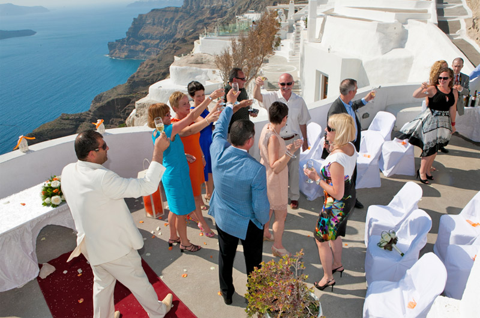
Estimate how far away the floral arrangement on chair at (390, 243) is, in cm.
343.0
